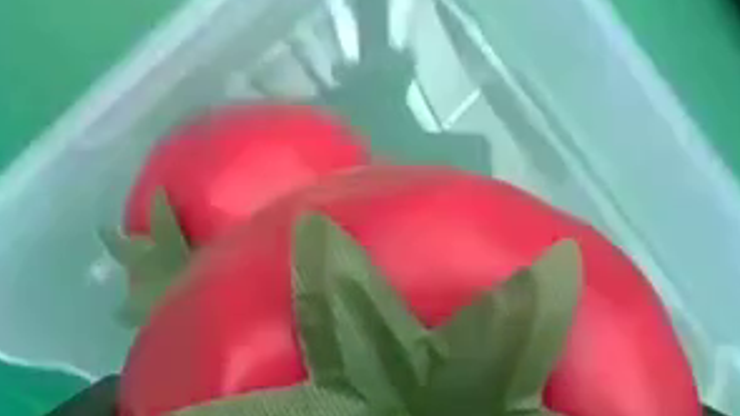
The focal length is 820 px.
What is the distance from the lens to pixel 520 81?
0.239 metres

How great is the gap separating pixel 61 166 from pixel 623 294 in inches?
5.14

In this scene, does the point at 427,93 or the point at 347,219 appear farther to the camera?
the point at 427,93

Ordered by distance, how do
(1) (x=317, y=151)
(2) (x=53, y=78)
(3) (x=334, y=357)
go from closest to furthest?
(3) (x=334, y=357), (1) (x=317, y=151), (2) (x=53, y=78)

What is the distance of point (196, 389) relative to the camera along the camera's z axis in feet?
0.259

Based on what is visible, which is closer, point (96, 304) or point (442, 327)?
point (442, 327)

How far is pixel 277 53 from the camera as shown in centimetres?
23.4

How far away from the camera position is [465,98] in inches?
9.41

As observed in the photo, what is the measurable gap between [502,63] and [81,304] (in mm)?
133

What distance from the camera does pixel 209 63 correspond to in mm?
233

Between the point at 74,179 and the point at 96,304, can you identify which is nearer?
the point at 74,179

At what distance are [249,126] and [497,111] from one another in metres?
0.089

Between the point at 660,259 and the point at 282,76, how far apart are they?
12.4cm

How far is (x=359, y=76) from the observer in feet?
0.775

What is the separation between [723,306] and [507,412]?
16.8 cm

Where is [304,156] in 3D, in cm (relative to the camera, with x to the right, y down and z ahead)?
(-1.4, -1.1, 17.3)

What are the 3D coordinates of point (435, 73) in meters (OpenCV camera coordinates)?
(0.018, -0.038, 0.237)

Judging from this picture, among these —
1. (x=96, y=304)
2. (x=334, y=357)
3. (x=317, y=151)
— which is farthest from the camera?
(x=96, y=304)

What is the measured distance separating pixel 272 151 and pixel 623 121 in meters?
0.117

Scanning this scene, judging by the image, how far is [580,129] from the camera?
0.241 m

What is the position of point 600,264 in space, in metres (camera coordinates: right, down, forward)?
(0.024, 0.006, 0.086)

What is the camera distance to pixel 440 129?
240 mm

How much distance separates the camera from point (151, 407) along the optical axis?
0.269 feet
